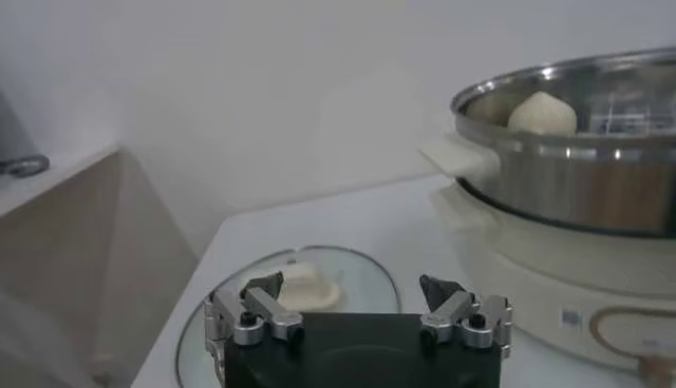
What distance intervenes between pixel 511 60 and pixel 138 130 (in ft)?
2.318

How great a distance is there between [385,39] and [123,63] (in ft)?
1.541

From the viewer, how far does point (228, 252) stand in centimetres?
61.4

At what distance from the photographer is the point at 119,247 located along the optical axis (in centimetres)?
78.6

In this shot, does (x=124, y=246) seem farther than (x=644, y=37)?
Yes

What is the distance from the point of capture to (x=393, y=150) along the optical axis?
0.690m

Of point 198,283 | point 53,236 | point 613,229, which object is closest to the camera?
point 613,229

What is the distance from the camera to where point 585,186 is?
238 mm

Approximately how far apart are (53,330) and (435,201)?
1.046 metres

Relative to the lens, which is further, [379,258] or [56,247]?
[56,247]

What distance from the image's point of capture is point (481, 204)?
319mm

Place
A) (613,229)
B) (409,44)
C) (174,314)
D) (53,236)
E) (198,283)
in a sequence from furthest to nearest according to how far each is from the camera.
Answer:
(53,236), (409,44), (198,283), (174,314), (613,229)

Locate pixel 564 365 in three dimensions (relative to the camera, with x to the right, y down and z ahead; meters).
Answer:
(0.205, 0.150, 0.313)

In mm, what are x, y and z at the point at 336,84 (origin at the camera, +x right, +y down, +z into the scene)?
(-3, -210, 636)

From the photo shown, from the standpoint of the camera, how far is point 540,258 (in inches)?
11.49

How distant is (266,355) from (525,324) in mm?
295

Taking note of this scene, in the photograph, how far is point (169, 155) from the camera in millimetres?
696

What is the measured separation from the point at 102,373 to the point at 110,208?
1.782ft

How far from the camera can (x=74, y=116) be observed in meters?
0.661

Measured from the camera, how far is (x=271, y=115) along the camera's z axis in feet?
2.171

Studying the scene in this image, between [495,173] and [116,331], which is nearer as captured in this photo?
[495,173]

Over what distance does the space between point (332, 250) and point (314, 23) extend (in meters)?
0.384

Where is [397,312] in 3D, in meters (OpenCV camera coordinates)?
(0.071, 0.135, 0.418)
